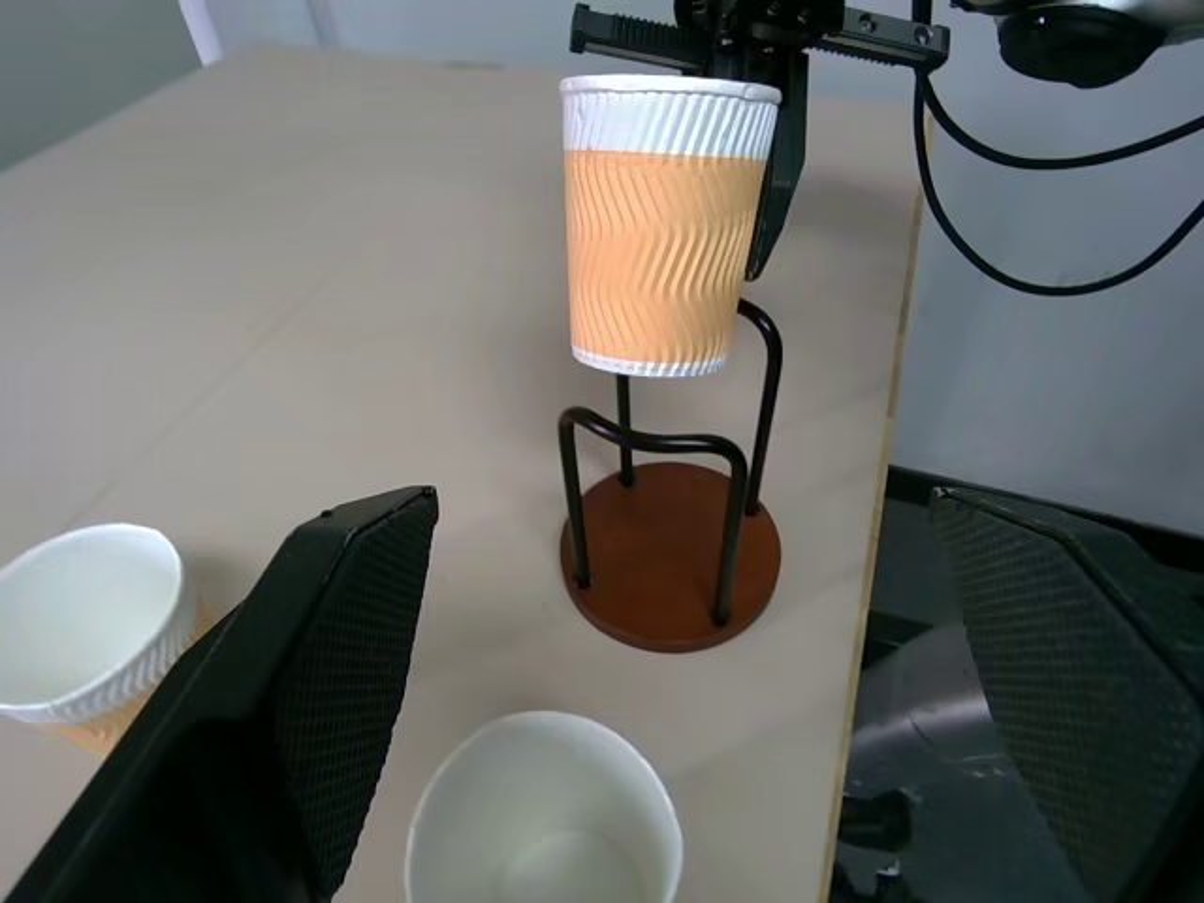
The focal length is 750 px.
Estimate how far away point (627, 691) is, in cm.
31.5
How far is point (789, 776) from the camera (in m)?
0.288
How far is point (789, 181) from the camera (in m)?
0.282
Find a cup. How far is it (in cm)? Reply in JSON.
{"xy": [546, 809], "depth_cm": 25.2}
